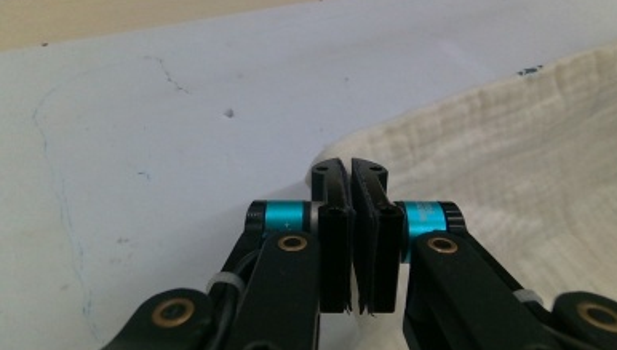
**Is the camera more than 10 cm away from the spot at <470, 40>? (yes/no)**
Yes.

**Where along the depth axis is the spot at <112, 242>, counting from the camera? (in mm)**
Maybe 153 mm.

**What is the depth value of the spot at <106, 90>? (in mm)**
Looks like 200 mm.

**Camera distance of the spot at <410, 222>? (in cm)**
Maybe 8.0 cm.

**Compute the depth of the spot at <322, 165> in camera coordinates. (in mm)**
Roughly 106 mm.

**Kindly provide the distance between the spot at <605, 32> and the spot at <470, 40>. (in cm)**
I get 16.8 cm.

